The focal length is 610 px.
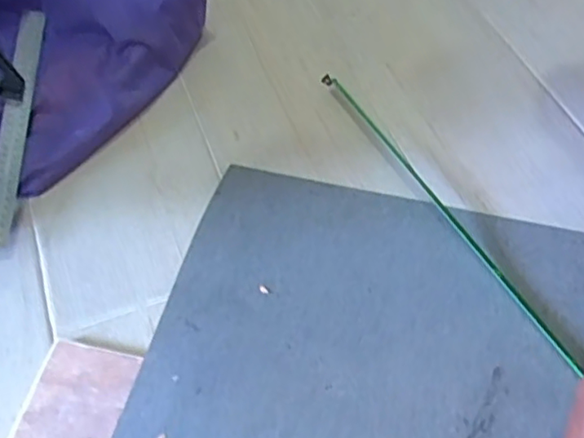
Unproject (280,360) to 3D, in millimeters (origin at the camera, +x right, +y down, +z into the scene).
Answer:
(-10, 123, 520)

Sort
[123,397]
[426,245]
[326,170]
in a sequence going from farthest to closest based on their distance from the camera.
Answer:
[326,170], [426,245], [123,397]

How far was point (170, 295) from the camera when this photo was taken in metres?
0.57

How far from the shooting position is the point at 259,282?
0.56 meters

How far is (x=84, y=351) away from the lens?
0.54 m

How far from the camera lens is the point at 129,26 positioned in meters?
0.69

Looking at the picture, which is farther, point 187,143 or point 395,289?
point 187,143

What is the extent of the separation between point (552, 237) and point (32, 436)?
20.23 inches

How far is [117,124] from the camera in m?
0.68

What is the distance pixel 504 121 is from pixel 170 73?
39.1cm

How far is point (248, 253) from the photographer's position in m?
0.58

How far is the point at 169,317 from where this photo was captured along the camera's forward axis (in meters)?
0.55

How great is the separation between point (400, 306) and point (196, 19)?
42.0 centimetres

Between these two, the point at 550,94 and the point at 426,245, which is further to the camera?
the point at 550,94

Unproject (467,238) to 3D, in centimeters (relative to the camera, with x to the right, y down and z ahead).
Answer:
(17.2, 2.0, 59.6)

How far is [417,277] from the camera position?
56.9cm

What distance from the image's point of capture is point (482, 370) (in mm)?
519

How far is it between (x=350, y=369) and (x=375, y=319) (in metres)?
0.05

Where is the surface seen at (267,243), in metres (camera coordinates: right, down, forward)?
(-0.024, 0.025, 0.592)

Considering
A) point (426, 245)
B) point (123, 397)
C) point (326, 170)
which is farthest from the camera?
point (326, 170)

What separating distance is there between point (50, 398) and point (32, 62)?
380mm

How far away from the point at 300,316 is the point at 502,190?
0.26 meters
